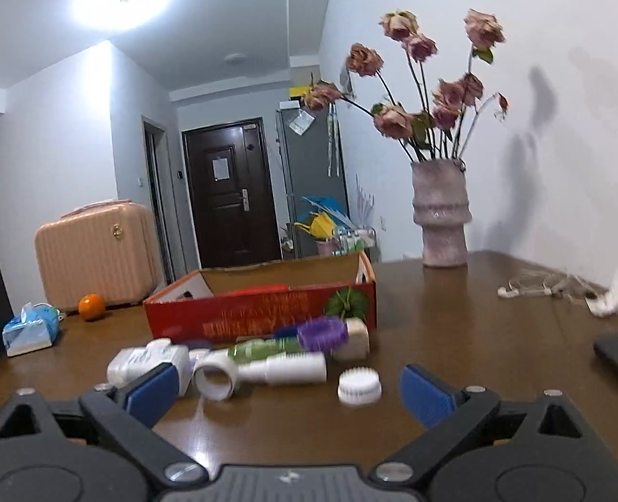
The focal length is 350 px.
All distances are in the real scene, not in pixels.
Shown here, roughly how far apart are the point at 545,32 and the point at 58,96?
3.690 meters

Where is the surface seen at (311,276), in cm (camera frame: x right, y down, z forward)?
(0.5, 5.0, 69.1)

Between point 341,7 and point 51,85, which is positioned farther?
point 51,85

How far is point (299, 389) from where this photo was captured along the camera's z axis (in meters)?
0.347

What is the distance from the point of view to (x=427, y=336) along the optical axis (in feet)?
1.429

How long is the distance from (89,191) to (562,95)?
3310mm

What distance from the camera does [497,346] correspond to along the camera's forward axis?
372 millimetres

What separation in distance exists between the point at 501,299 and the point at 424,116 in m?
0.417

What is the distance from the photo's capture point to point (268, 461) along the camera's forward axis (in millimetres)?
240

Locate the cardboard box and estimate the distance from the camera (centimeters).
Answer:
(261, 313), 47.4 centimeters

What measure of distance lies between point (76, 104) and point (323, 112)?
237.1 cm

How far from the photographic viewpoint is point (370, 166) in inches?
91.94

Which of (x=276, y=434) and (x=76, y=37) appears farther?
(x=76, y=37)

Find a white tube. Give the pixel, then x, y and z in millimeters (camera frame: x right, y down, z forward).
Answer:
[264, 371], at (-46, 124, 354)

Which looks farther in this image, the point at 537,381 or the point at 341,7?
the point at 341,7

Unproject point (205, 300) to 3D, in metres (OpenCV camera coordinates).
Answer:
(-0.141, 0.067, 0.474)

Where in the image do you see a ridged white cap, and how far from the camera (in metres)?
[359, 384], 0.310 metres

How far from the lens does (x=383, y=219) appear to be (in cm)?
217.3

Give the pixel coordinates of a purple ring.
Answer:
(322,334)

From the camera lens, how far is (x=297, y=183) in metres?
3.370

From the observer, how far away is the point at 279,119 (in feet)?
10.822
